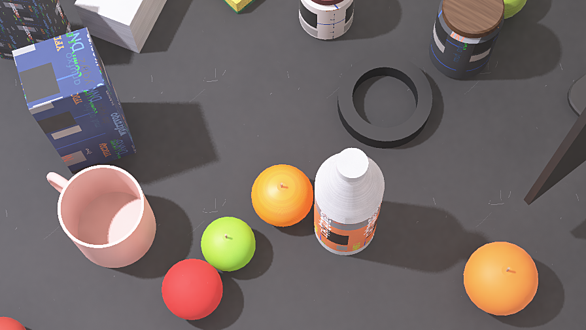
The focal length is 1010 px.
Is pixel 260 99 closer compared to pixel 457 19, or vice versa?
pixel 457 19

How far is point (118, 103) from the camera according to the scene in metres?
1.136

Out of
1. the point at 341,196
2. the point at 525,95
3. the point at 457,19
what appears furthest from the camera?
the point at 525,95

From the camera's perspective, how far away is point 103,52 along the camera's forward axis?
1217mm

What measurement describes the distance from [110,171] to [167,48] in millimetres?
204

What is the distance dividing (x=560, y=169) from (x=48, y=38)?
57.8 cm

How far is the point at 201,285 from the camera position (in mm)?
1057

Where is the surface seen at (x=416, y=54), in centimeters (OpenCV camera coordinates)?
(14.8, -13.3, 121.1)

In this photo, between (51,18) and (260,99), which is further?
(260,99)

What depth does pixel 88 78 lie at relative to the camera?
0.993 meters

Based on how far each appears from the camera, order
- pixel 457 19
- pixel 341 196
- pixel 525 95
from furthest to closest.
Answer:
pixel 525 95
pixel 457 19
pixel 341 196

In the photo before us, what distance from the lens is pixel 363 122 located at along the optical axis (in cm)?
115.7

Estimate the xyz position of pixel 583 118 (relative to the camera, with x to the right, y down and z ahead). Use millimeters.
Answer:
(240, -38, 832)

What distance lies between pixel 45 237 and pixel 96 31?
0.254m

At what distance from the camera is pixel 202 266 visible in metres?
1.070

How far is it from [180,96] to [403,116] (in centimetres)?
26.4

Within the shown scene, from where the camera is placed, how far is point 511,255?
3.463ft

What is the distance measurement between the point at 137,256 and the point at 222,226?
0.351 ft

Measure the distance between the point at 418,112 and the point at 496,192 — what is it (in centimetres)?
12.8

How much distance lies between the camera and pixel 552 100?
1.188 meters

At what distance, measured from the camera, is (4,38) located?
1158 mm

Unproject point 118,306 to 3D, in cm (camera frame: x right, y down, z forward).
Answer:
(-19.3, 15.6, 111.4)
